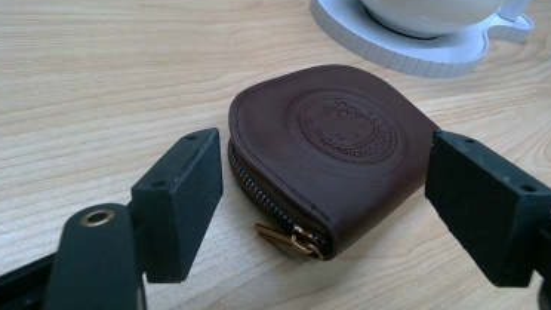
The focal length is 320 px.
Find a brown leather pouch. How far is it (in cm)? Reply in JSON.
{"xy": [329, 146], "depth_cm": 14.3}
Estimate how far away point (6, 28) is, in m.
0.20
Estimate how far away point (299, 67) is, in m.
0.23
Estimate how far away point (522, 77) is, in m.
0.29
